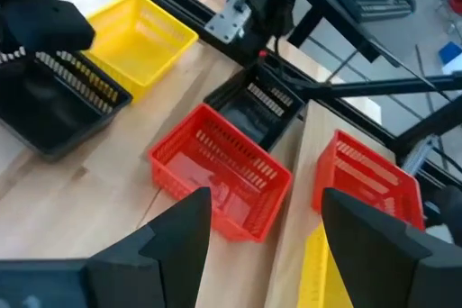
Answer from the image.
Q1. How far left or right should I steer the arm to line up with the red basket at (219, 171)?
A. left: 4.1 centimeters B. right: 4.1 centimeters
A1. A. left: 4.1 centimeters

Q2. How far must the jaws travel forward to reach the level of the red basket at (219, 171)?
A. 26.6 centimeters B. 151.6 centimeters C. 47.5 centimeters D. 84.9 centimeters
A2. A. 26.6 centimeters

